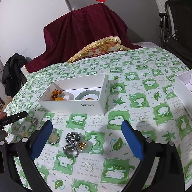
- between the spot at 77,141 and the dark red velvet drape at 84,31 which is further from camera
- the dark red velvet drape at 84,31
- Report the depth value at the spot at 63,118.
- approx. 20.7 centimetres
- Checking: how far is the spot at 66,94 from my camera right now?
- approx. 27.6 centimetres
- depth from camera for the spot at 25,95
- approx. 38.1 centimetres
